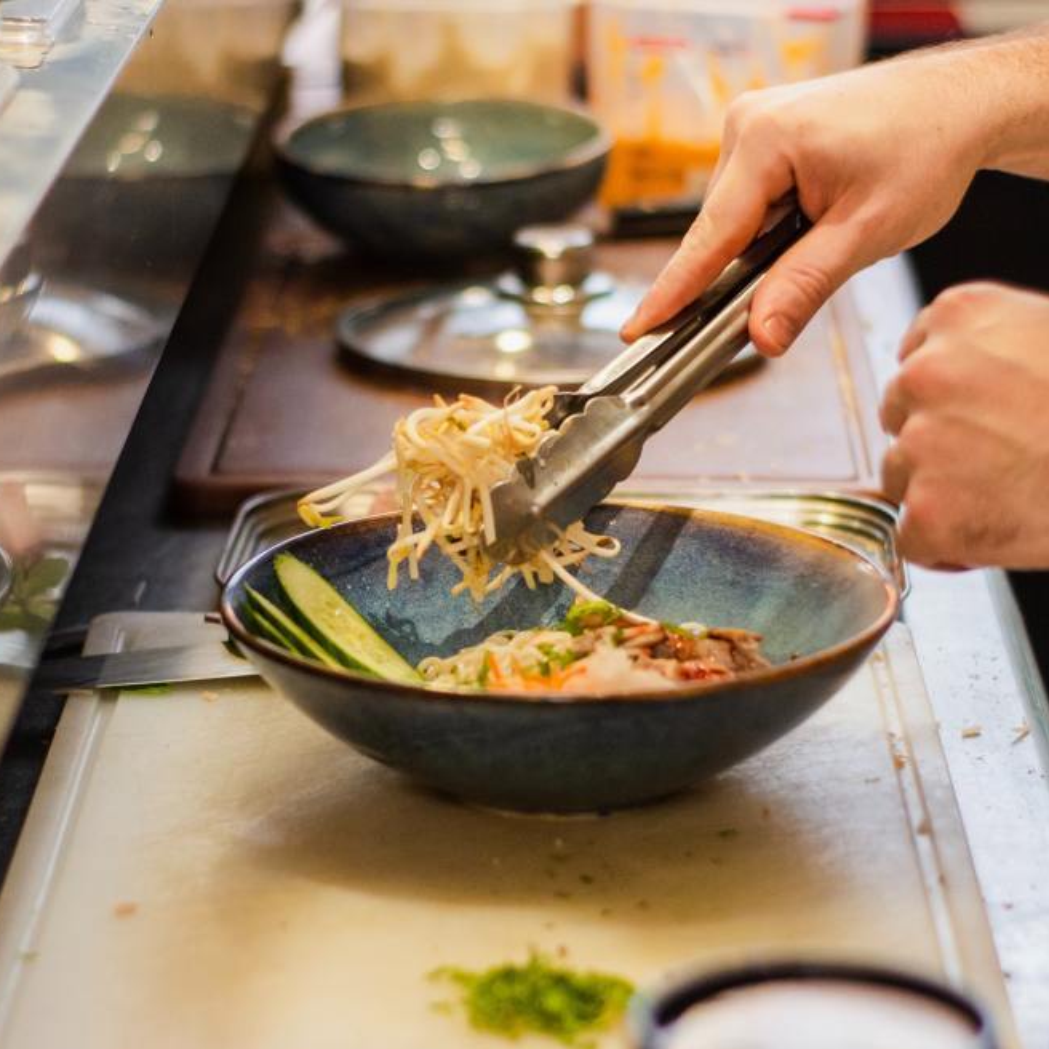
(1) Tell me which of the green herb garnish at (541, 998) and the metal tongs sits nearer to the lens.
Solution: the green herb garnish
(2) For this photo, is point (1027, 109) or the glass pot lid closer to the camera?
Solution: point (1027, 109)
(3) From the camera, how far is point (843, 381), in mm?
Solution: 1492 millimeters
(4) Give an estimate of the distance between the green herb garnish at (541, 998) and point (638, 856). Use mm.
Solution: 98 millimeters
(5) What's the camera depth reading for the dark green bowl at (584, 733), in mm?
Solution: 966 millimeters
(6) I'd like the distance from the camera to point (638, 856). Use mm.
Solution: 1011 millimeters
